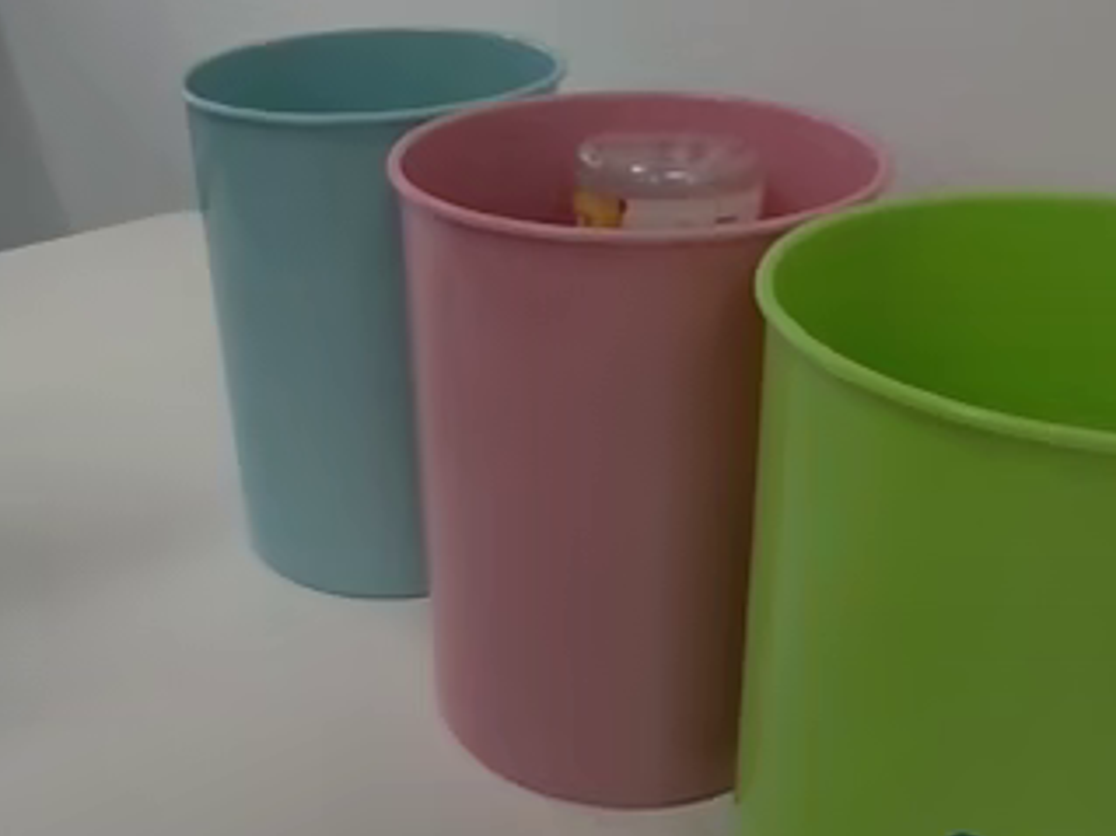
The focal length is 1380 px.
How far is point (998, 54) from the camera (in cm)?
48.0
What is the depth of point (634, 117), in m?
0.533
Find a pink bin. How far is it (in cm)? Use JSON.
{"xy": [589, 449], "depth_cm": 40.0}
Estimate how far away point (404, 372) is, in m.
0.530
